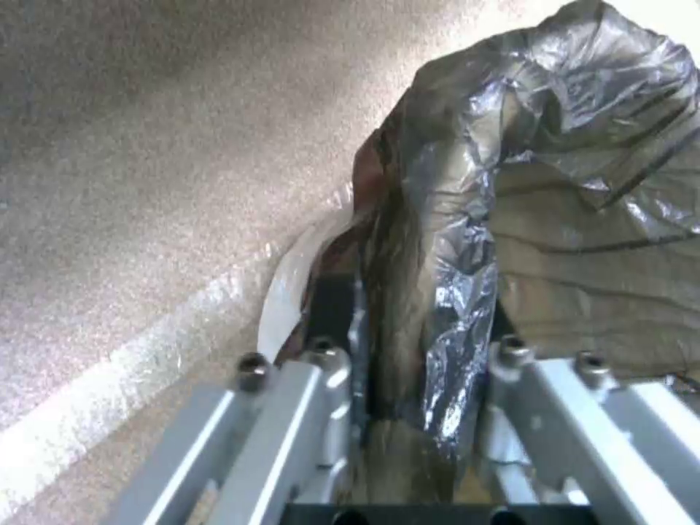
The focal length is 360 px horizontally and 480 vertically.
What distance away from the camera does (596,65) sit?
113 mm

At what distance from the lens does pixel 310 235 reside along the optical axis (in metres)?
0.323

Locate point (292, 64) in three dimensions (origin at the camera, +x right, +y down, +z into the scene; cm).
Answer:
(-4.9, -13.3, 31.4)

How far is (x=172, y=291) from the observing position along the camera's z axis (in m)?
0.266

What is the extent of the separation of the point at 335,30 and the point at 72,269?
263 mm

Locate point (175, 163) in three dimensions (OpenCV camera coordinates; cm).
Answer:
(-13.1, -5.7, 26.8)

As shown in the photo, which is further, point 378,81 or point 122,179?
point 378,81

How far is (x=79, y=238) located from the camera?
0.786ft

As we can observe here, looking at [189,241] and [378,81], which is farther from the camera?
[378,81]

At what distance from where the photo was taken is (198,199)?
0.276 m

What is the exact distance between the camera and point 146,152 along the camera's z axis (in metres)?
0.259

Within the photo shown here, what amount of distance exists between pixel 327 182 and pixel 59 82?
203mm

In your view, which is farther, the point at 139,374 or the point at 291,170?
the point at 291,170

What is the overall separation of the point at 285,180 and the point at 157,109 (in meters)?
0.105

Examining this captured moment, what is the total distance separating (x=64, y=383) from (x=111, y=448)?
0.151 ft

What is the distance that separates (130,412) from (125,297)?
0.205 ft

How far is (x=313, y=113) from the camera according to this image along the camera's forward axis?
0.324 m

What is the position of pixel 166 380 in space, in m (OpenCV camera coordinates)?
(-0.137, 0.066, 0.265)

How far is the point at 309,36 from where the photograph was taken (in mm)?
323

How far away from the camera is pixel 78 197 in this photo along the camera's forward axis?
0.239m

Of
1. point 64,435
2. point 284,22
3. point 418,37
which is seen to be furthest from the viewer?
point 418,37

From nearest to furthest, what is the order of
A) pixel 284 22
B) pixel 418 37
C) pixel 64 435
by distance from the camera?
1. pixel 64 435
2. pixel 284 22
3. pixel 418 37
